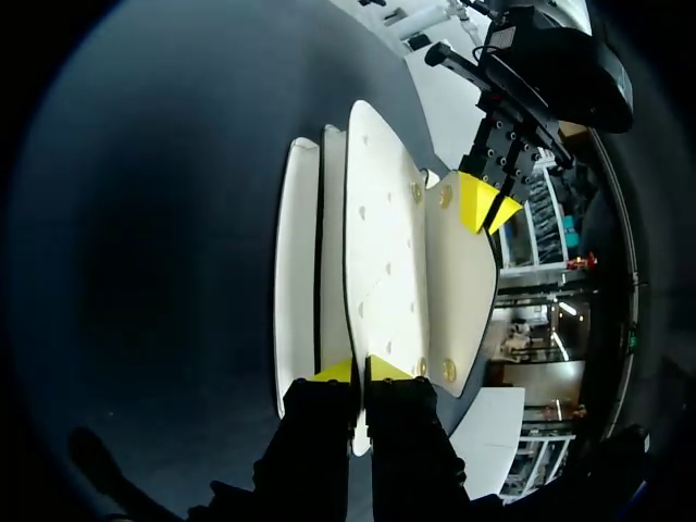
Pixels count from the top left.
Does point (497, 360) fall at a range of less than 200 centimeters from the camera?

No.

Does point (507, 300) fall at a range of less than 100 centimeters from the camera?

No.

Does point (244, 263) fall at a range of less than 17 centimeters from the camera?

Yes.

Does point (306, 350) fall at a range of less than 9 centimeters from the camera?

No.

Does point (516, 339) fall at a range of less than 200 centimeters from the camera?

No.

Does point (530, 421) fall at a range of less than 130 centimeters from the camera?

No.

